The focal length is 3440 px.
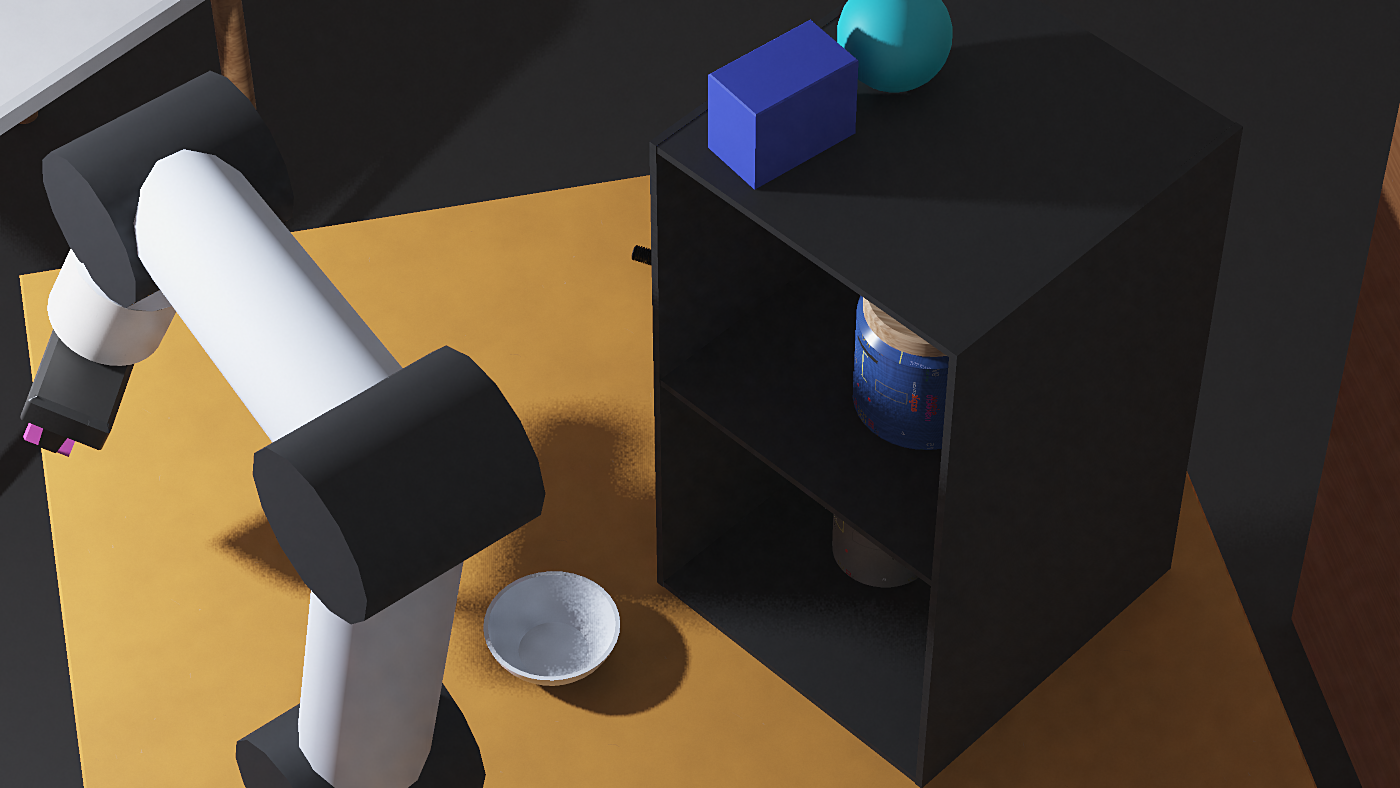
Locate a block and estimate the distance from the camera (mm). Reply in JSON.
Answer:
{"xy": [782, 104], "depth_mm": 1916}

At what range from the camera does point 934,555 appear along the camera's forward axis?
2004mm

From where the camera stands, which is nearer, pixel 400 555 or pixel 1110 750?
pixel 400 555

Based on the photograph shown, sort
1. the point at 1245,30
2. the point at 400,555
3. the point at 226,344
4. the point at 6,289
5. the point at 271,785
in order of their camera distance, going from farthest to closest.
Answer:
the point at 1245,30 > the point at 6,289 > the point at 271,785 > the point at 226,344 > the point at 400,555

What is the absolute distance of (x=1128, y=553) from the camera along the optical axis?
87.46 inches

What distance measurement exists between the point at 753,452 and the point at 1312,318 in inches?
57.26

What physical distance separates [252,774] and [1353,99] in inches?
75.85

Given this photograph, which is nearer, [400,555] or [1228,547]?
[400,555]

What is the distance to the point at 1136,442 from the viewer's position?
2.128 m

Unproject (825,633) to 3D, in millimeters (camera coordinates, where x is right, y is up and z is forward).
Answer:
(82, -157, 2253)

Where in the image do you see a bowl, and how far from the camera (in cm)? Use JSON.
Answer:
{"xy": [551, 627], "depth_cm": 225.8}

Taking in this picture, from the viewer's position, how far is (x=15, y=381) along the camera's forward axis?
3.372m

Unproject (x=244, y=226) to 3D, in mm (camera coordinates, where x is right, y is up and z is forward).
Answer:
(-254, 93, 1918)

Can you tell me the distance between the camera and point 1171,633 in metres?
2.259

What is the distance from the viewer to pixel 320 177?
355.6 centimetres

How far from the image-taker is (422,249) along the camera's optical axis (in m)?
2.489

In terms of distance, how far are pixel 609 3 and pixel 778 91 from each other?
1.833 m

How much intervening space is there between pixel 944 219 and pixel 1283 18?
1868 mm

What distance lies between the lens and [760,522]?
2.314 metres
